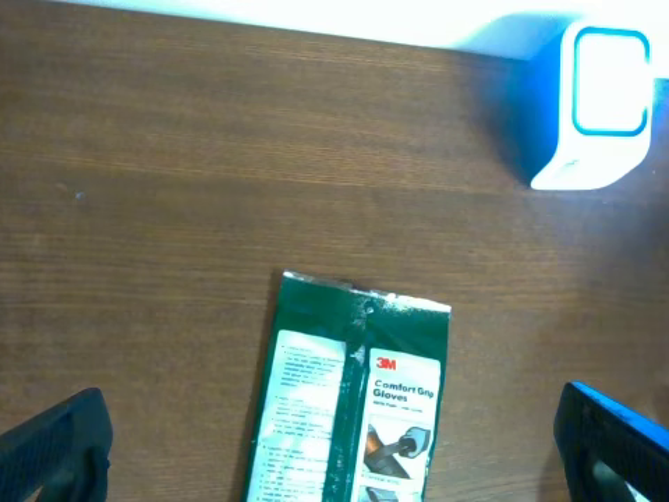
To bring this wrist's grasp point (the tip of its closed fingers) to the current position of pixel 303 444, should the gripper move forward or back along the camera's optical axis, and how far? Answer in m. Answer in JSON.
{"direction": "forward", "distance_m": 0.221}

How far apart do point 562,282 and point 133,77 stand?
0.408 meters

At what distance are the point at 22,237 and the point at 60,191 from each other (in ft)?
0.138

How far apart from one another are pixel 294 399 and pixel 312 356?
0.108 feet

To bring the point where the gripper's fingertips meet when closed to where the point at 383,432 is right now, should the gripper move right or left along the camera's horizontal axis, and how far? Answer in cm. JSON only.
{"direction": "right", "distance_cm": 3.7}

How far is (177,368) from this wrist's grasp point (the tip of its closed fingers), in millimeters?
257

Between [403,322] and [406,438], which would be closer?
[406,438]

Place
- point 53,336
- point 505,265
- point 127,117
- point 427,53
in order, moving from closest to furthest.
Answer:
point 53,336, point 127,117, point 505,265, point 427,53

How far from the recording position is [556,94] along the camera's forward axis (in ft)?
1.202

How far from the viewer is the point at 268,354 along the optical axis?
1.087ft

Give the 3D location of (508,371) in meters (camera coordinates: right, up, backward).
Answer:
(0.142, -0.099, -0.369)

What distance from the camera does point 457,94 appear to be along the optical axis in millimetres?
431

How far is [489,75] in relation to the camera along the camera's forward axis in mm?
444

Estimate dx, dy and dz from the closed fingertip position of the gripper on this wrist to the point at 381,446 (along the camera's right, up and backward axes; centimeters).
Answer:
(3.4, -10.7, -23.0)

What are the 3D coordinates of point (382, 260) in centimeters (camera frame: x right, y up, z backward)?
(4.0, -0.8, -37.3)

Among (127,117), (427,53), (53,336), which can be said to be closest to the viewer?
(53,336)

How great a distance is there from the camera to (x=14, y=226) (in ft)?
1.067

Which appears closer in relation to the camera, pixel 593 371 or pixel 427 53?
pixel 593 371

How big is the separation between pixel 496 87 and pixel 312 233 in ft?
0.793

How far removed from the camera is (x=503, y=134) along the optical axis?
0.430 metres

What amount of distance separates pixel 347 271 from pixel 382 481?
0.156 metres

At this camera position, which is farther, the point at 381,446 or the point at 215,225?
the point at 215,225

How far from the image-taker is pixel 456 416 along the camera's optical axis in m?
0.351

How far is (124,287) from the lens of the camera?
1.079ft

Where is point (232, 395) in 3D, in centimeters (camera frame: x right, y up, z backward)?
(-7.3, -10.4, -32.4)

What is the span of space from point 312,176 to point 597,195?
276 millimetres

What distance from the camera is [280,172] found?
1.233 feet
